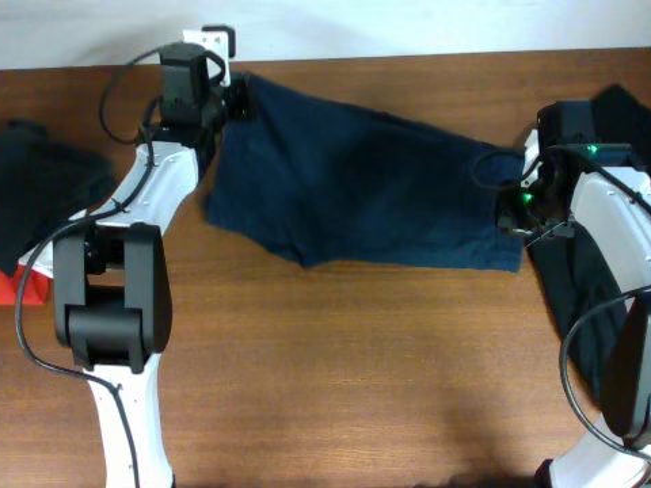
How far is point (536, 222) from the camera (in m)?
0.78
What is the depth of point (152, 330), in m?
0.56
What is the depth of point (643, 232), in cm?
53.5
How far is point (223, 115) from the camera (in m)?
0.84
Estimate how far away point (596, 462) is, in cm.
59.3
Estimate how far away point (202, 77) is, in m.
0.77
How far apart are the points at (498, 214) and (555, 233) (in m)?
0.08
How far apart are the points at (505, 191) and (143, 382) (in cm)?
50.3
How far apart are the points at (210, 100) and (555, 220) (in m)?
0.47
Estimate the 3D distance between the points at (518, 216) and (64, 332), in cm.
55.6
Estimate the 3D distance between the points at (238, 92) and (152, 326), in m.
0.42
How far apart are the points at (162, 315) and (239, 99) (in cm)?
39.5
